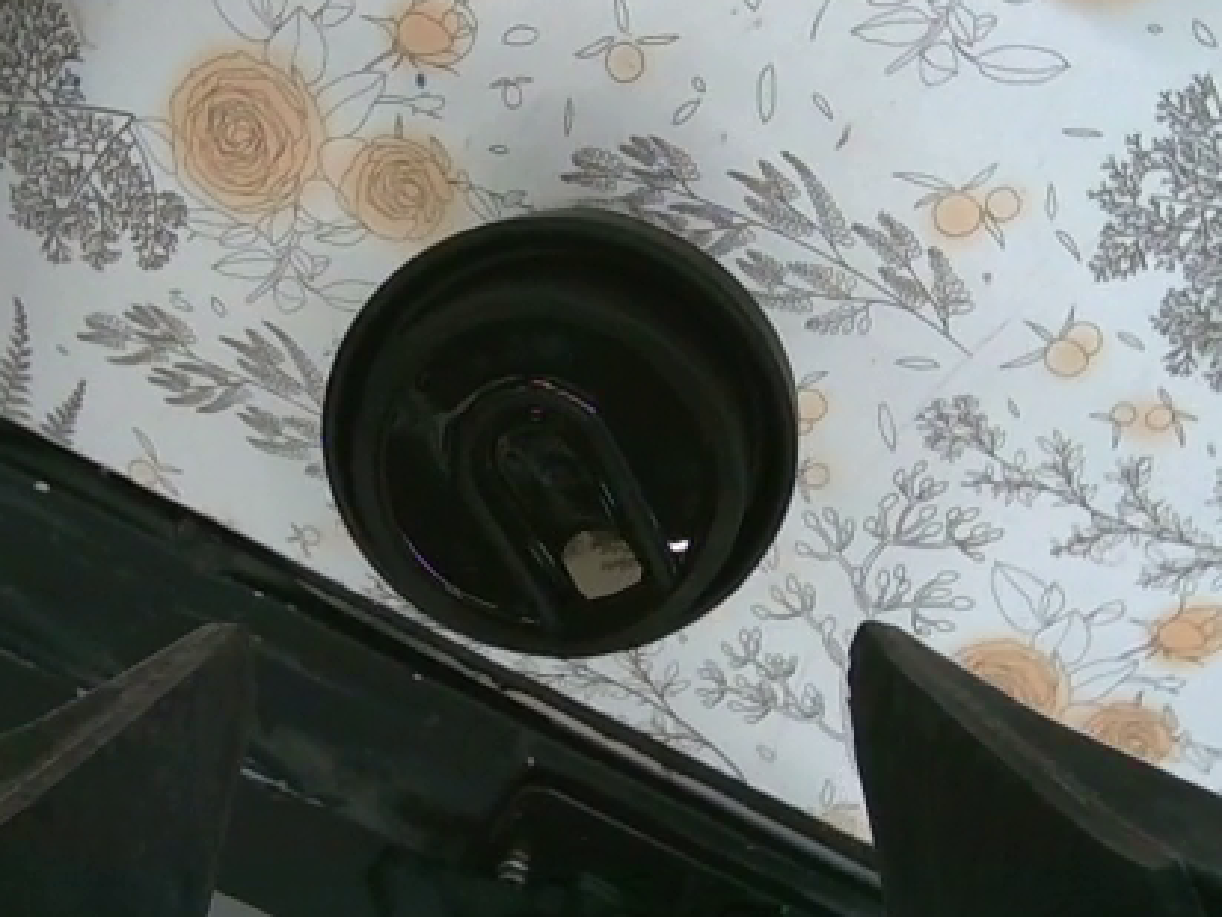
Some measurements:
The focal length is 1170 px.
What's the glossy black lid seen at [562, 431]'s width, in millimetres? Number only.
84
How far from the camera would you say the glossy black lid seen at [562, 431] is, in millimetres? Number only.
203
